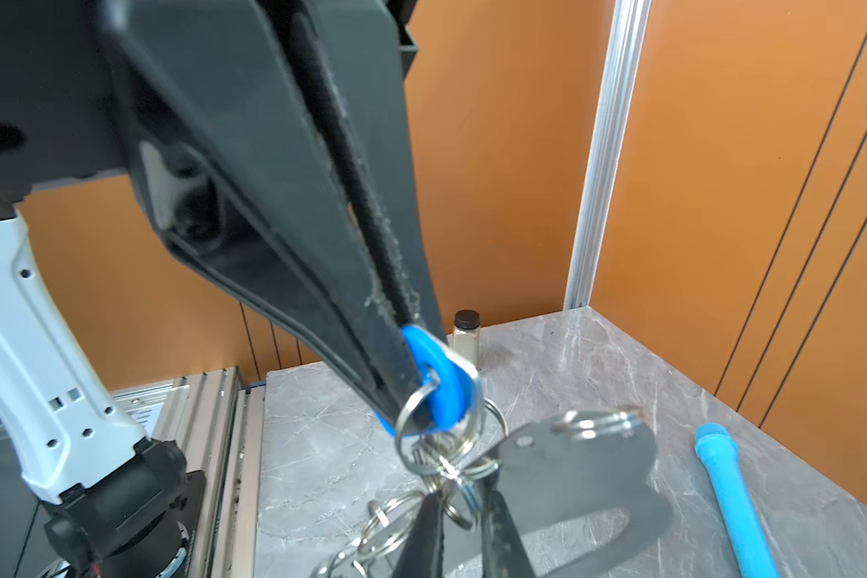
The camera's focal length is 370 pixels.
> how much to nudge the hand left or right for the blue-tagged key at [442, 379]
Left: 0.3 centimetres
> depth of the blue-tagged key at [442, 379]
7.2 centimetres
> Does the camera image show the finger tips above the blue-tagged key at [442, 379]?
No
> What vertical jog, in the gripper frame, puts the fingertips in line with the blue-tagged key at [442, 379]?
Up: 4.2 centimetres
